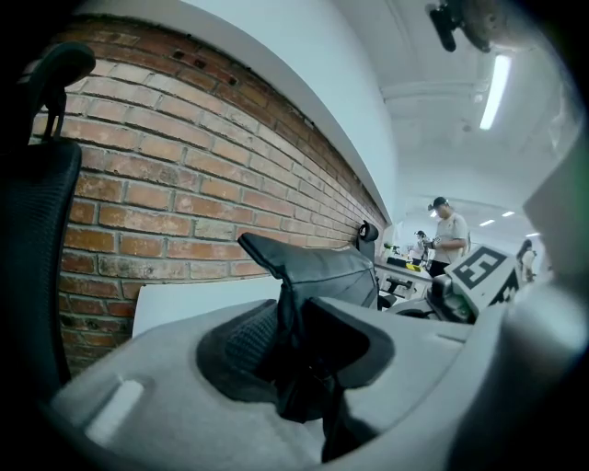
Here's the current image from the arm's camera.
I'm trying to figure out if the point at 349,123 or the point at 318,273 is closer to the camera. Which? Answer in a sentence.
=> Out of the point at 349,123 and the point at 318,273, closest to the camera is the point at 318,273.
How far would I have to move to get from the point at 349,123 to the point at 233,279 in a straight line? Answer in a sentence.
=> Measured point to point, the point at 349,123 and the point at 233,279 are 80.7 cm apart.
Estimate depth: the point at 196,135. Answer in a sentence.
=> From the lens, the point at 196,135 is about 26.7 cm away.
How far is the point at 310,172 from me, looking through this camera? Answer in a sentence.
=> From where the picture was taken, the point at 310,172 is about 60.3 cm away.
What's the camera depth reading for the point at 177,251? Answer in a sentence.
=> The point at 177,251 is at a depth of 29.0 cm.
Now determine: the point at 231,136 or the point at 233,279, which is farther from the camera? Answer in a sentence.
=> Of the pair the point at 231,136 and the point at 233,279, the one farther out is the point at 233,279.
